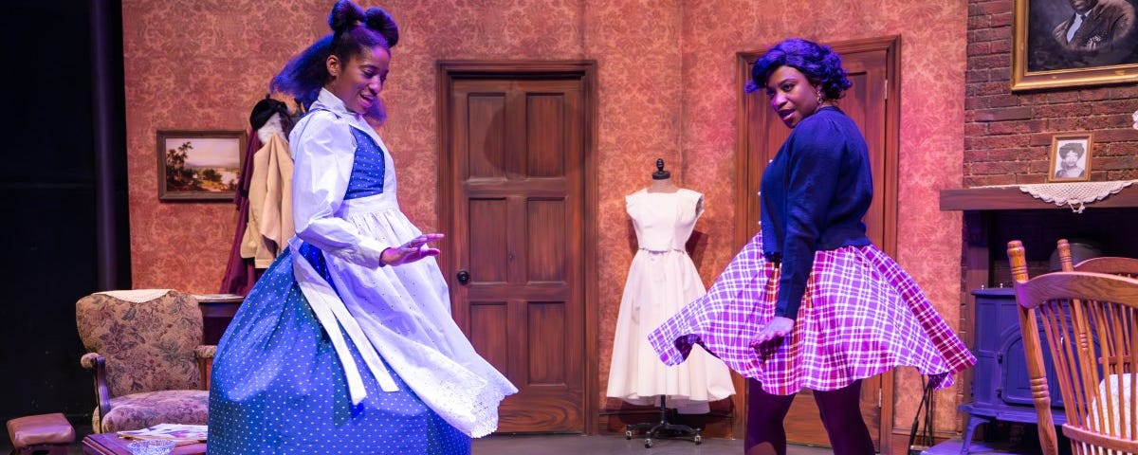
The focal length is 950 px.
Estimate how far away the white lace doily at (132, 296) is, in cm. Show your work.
Edges: (92, 294), (167, 294)
Real span ≈ 34.4 cm
Span in the image = 167 - 92 = 75 px
Distance from the camera = focal length × real span / span in the image = 950 × 34.4 / 75 = 435.7 cm
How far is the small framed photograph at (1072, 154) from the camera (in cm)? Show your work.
Edges: (1069, 133), (1069, 181)
Real span ≈ 22.2 cm
Span in the image = 181 - 133 = 48 px
Distance from the camera = focal length × real span / span in the image = 950 × 22.2 / 48 = 439.4 cm
